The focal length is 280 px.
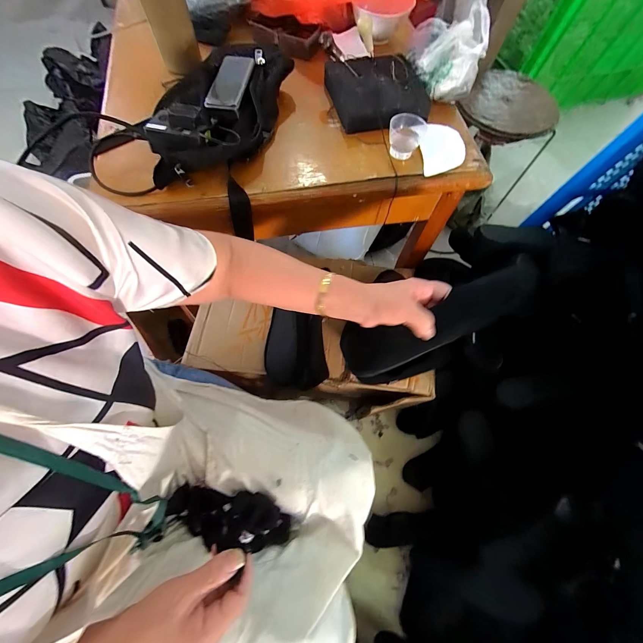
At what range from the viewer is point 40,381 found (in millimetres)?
194

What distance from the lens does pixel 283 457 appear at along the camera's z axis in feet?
1.342

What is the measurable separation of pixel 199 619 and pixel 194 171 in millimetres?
526

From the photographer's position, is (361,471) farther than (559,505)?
No

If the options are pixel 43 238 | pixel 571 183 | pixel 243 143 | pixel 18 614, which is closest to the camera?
pixel 43 238

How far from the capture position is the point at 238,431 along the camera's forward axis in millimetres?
425

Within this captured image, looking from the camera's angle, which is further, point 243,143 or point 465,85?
point 465,85

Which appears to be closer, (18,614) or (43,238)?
(43,238)

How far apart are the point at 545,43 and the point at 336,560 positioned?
1.807 m

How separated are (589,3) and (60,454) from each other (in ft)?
6.318

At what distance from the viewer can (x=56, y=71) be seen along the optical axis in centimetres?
121.9

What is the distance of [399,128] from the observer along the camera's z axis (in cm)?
44.4

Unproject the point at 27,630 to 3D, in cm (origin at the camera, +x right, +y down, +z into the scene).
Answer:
(-21.5, 22.6, 20.8)

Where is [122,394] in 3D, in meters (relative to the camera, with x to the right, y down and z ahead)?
(-0.179, 0.065, 0.256)

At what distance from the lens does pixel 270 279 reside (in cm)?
38.9

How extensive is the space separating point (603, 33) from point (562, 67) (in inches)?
5.40

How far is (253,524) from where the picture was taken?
0.974ft

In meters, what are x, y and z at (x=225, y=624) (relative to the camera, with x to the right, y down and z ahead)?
(-0.088, 0.281, 0.263)

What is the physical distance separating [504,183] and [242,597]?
120.7 centimetres

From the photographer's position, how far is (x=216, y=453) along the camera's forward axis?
1.344 feet

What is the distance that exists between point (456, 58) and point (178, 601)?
783 mm

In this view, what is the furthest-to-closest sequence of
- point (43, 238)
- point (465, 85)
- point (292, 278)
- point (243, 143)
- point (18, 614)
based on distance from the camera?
1. point (465, 85)
2. point (243, 143)
3. point (292, 278)
4. point (18, 614)
5. point (43, 238)

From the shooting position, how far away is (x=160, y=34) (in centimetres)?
47.6
